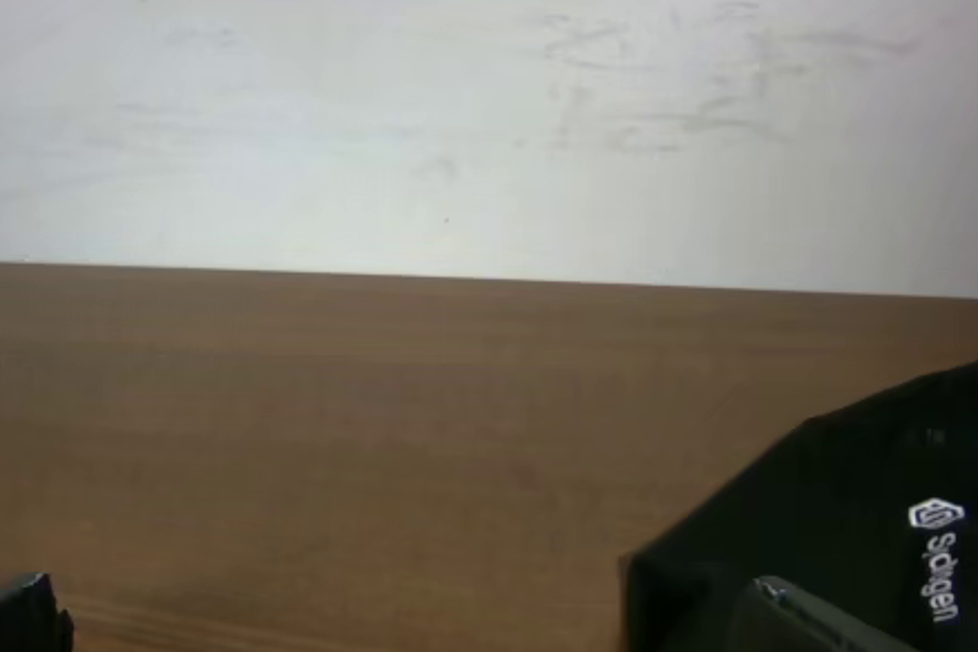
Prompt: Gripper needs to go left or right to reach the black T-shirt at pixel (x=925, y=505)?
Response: Right

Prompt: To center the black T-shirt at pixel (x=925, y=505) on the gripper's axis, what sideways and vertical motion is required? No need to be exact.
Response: Right by 0.25 m, down by 0.14 m

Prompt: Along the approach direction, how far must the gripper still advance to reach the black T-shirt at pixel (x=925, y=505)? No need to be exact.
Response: Approximately 0.21 m

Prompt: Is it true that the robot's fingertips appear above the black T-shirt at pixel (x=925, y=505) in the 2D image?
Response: No

